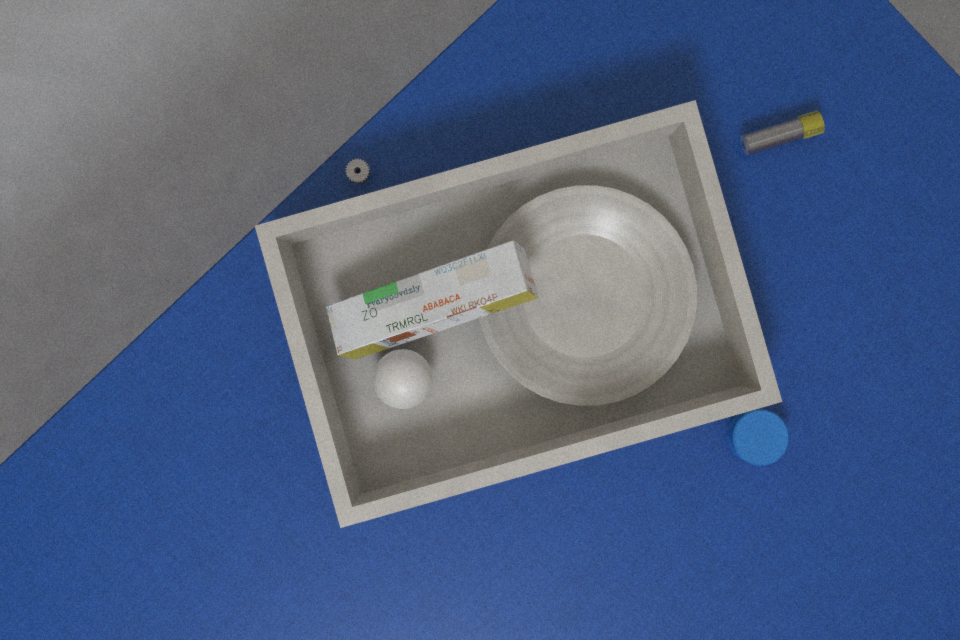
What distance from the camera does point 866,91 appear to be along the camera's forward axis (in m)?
0.963

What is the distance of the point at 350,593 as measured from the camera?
37.73 inches

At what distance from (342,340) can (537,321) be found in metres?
0.174

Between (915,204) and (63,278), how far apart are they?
122.4 cm

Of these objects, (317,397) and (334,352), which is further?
(334,352)

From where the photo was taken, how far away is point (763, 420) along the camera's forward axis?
36.91 inches

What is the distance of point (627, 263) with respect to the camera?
954 mm

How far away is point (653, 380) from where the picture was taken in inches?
36.82

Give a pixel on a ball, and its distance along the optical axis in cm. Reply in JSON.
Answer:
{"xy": [402, 379], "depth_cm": 90.5}

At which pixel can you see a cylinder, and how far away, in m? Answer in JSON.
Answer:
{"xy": [758, 436], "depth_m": 0.937}

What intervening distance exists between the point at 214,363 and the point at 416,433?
0.192 meters

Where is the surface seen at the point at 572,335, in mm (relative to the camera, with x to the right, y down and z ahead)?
(82, 14, 953)

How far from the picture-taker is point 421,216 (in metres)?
0.958

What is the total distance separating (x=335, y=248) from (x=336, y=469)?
0.202m

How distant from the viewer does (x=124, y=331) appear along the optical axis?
162.8 cm

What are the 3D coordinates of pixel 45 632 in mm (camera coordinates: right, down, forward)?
(-389, 280, 958)

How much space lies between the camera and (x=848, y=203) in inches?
37.86

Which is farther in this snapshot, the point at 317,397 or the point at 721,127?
the point at 721,127
